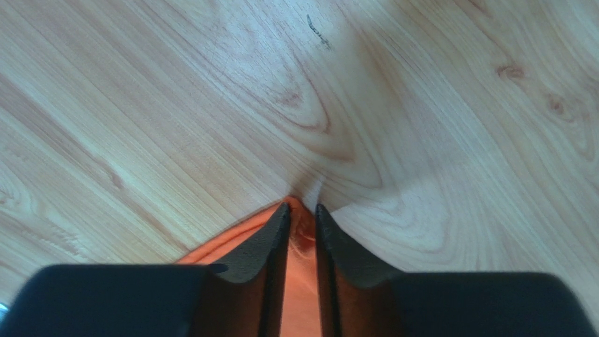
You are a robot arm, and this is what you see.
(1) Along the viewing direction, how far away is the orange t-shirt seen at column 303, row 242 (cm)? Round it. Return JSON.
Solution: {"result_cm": 17}
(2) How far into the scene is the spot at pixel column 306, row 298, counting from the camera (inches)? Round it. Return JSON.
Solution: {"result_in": 8}
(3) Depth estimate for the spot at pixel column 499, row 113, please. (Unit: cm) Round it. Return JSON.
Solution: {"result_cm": 11}
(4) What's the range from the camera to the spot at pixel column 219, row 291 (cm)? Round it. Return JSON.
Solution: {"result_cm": 4}
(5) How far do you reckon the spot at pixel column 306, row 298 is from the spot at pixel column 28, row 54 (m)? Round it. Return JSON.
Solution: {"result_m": 0.19}
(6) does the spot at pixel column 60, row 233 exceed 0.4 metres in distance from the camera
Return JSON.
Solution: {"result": false}
